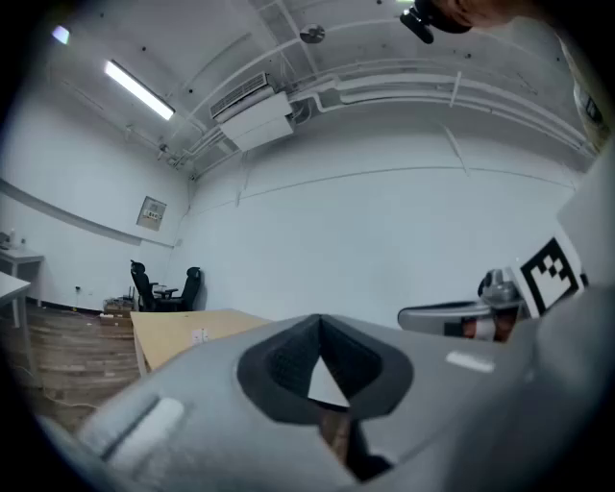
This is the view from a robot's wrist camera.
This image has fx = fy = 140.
> Determine the distance from the point at (319,114) to the point at (307,292). Use cm. Just the number.
224
> Could you estimate how much farther the point at (204,265) is from the camera than the point at (307,292)? Use cm. Just the number.
61
> Is the point at (341,210) at less than 50cm from the camera? Yes or no?
No
